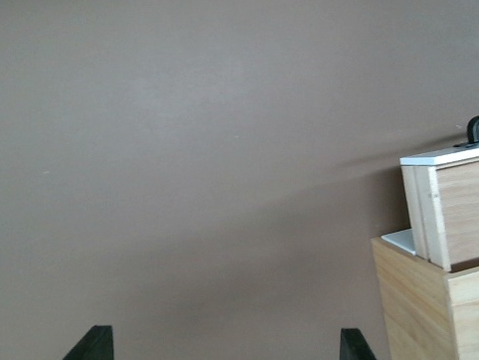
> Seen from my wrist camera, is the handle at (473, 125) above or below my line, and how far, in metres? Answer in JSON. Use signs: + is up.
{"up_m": 0.113}
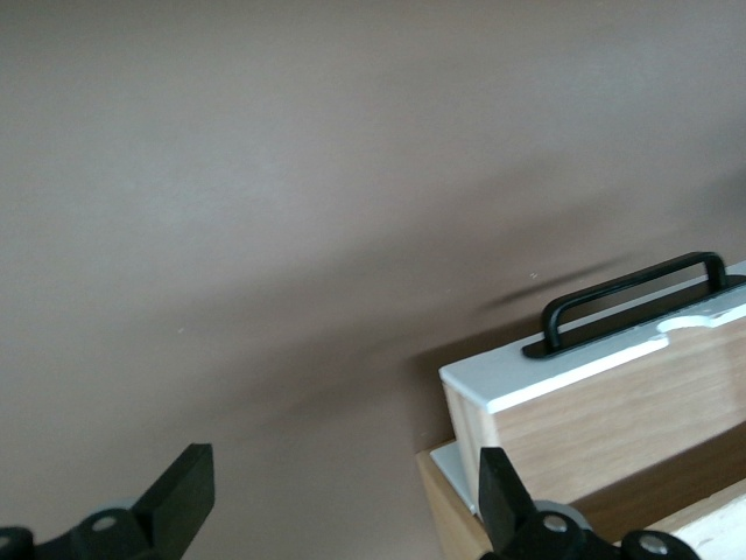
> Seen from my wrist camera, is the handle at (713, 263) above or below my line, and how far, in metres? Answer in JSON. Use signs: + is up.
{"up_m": 0.063}
